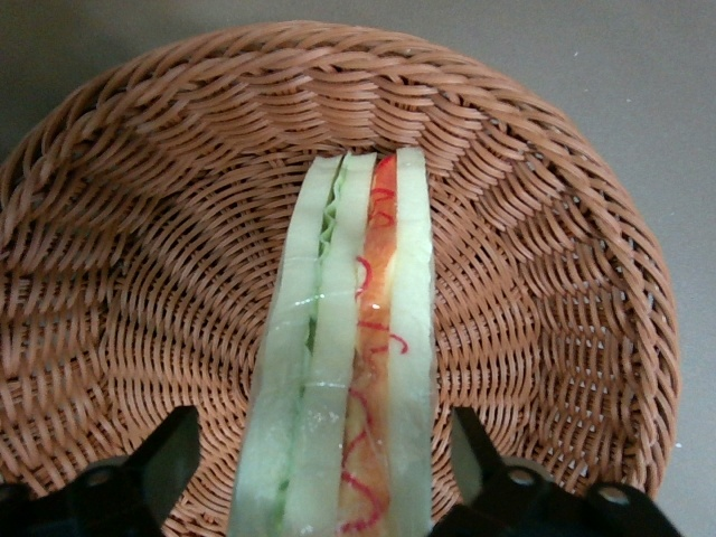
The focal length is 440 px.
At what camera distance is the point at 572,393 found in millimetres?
198

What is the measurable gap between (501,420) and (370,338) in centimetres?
12.6

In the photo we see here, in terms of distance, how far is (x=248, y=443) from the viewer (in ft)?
0.377

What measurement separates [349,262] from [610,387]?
0.416 ft

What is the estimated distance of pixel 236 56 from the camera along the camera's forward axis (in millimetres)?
146

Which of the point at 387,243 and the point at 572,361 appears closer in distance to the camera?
the point at 387,243

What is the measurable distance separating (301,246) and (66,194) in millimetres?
95

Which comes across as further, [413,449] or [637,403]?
[637,403]

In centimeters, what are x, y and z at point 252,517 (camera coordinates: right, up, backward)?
(-2.7, -6.0, -10.6)

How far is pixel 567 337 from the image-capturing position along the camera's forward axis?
0.643 ft

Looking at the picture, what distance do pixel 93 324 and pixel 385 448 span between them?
16.5cm

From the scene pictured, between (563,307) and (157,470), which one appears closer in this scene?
(157,470)

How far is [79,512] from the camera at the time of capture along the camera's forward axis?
0.092 metres

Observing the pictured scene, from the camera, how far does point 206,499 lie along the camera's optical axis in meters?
0.226

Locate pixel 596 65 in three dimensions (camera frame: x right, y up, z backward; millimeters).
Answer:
(107, 95, -195)

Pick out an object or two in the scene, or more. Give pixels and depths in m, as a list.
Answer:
- sandwich (347, 369): 0.122 m
- basket (134, 280): 0.205 m

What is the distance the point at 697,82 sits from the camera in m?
0.197

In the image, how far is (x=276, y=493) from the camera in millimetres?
106
